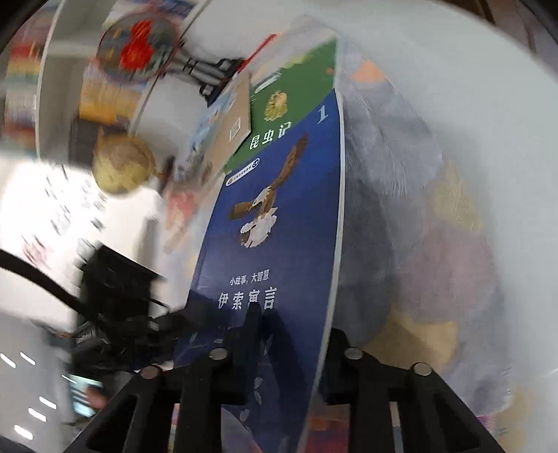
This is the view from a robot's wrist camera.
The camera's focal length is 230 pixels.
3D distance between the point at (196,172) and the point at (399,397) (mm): 403
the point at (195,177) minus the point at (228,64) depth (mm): -69
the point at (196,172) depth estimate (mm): 378
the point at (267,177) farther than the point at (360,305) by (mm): 63
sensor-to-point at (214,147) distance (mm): 339
